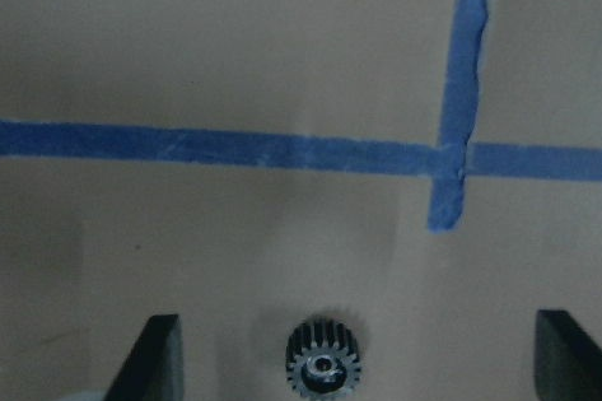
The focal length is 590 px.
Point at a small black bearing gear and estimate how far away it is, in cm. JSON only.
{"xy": [323, 369], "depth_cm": 17.5}
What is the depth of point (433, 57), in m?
0.16
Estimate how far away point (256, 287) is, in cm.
17.3
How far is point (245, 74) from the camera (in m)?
0.16
